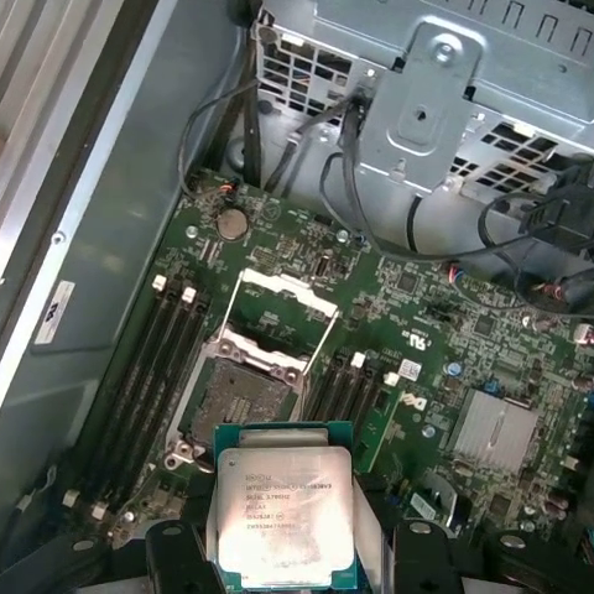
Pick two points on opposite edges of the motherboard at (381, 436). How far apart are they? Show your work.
Physical span: about 30.6 cm
Edges: (122, 341), (566, 504)
Apparent span = sqrt((566 - 122)^2 + (504 - 341)^2) = 473 px
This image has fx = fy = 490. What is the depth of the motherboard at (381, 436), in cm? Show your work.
Distance = focal length * physical span / apparent span = 490 * 30.6 / 473 = 31.7 cm
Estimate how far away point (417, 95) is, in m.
0.251
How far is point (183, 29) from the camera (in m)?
0.229
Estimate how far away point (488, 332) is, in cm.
32.5
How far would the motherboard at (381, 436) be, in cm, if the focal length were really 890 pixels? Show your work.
Distance = focal length * physical span / apparent span = 890 * 30.6 / 473 = 57.6 cm
